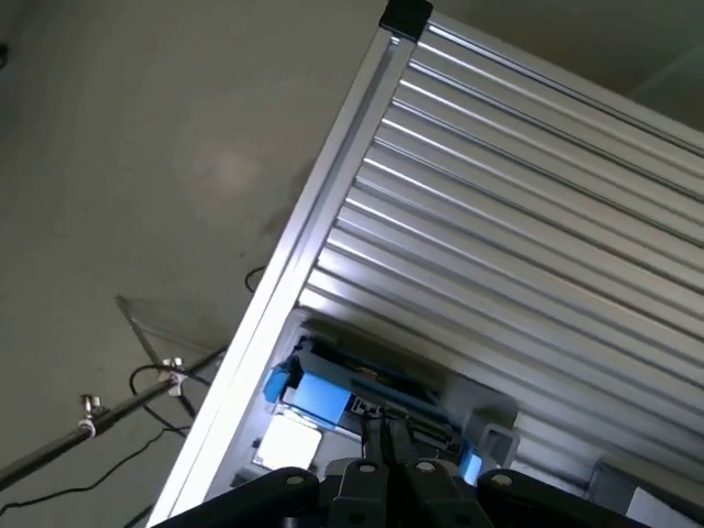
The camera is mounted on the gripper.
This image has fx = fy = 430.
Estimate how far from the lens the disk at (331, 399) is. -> 218 mm.
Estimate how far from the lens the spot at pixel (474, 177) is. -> 390 mm.
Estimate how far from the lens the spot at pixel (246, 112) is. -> 1254 mm.
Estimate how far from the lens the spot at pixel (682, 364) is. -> 388 mm.
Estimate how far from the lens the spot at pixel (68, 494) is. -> 1208 mm.
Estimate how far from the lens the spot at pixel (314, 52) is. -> 1266 mm.
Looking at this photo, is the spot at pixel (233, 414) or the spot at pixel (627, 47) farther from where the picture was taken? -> The spot at pixel (627, 47).
